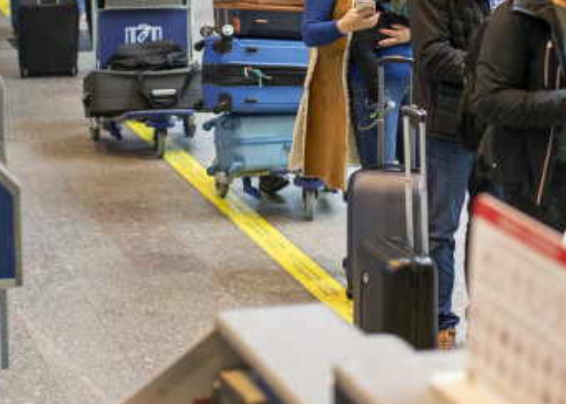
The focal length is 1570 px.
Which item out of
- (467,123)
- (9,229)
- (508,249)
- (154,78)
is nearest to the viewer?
(508,249)

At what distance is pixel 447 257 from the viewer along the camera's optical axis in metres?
6.03

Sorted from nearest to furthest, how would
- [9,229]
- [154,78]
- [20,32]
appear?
[9,229] → [154,78] → [20,32]

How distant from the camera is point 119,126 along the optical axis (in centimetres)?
1029

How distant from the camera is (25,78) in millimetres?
11881

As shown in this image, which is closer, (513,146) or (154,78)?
(513,146)

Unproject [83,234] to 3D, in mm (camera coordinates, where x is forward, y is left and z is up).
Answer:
(7897, 1002, -162)

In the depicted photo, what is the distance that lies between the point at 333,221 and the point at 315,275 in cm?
91

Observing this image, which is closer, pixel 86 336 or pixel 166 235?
pixel 86 336

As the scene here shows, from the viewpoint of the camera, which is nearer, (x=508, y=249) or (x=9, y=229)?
(x=508, y=249)

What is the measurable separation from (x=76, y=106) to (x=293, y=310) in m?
8.10

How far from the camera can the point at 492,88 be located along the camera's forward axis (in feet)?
16.3

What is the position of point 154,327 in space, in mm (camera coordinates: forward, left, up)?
(6537, 532, -518)

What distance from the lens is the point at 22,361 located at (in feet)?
20.1

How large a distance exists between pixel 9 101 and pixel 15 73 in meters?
1.08

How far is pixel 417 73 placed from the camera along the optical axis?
5.97 metres

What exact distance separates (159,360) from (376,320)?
0.97 meters

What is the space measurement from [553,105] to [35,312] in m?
2.77

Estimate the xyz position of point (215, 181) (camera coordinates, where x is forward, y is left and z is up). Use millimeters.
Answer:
(8590, 366, 113)

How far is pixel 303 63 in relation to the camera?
8124mm

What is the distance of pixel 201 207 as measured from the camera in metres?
8.42

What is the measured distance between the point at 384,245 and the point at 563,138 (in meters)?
0.95

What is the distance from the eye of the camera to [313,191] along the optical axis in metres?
8.10
